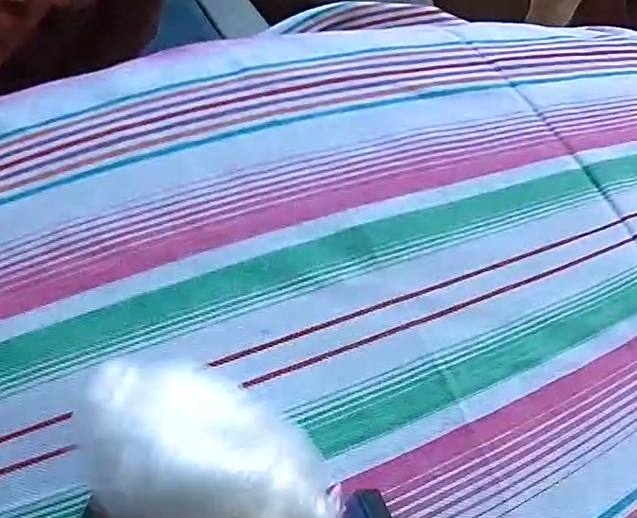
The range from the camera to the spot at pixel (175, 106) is nineteen centimetres.
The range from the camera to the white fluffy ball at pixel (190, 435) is ten centimetres.
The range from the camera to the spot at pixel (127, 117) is nineteen centimetres.
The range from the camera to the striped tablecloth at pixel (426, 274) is seventeen centimetres.
